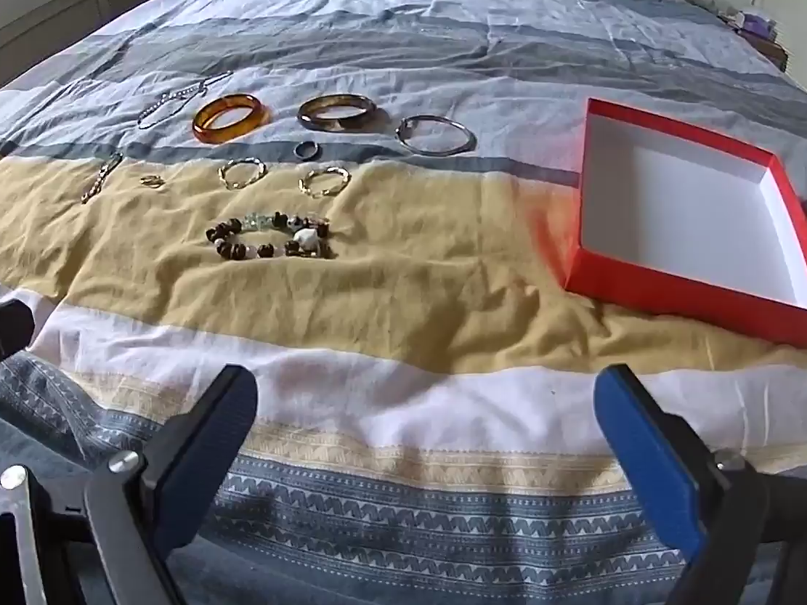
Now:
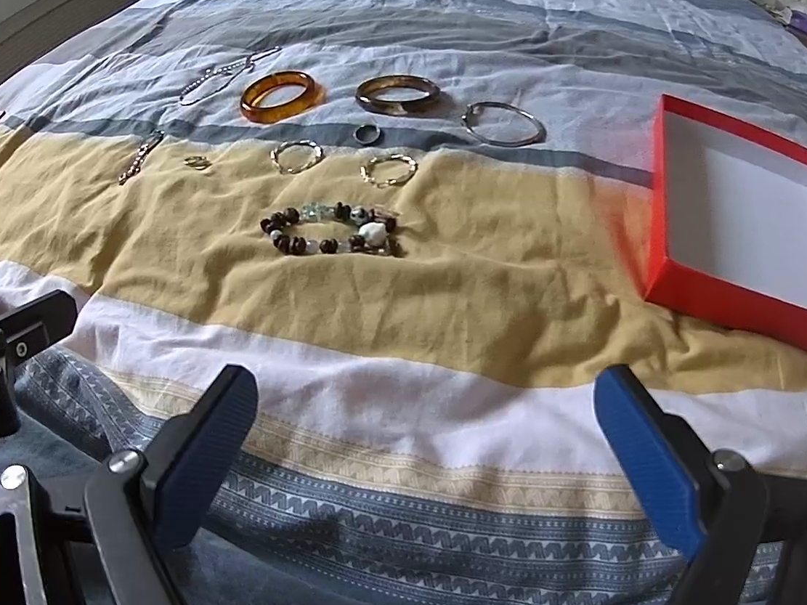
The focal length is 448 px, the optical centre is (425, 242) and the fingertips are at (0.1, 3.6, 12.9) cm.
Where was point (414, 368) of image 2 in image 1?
[341, 357]
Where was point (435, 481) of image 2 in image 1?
[360, 458]
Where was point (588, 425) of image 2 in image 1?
[508, 408]
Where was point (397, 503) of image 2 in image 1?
[327, 479]
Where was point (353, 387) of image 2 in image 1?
[284, 375]
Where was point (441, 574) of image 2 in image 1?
[373, 550]
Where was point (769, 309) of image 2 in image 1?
[698, 294]
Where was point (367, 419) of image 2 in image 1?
[297, 402]
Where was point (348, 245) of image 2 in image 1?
[283, 250]
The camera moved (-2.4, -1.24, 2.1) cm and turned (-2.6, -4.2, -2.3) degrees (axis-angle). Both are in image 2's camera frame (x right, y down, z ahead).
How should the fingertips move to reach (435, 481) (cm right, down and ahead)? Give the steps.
Same point in image 1: (360, 458)
Lens distortion: too large to triangulate
Depth by eye ≈ 16.7 cm
Right of the camera ≈ 0.4 cm
Down from the camera ≈ 10.0 cm
From the fingertips = (right, down, depth) - fingertips = (0.4, 10.0, 16.7) - (0.1, 3.6, 12.9) = (0.3, 6.4, 3.8) cm
Between the fingers? no
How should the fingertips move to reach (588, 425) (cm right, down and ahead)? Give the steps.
Same point in image 1: (508, 408)
Lens distortion: too large to triangulate
Depth by eye ≈ 18.7 cm
Right of the camera ≈ 7.6 cm
Down from the camera ≈ 8.6 cm
From the fingertips = (right, down, depth) - fingertips = (7.6, 8.6, 18.7) - (0.1, 3.6, 12.9) = (7.5, 5.0, 5.8) cm
Between the fingers? no
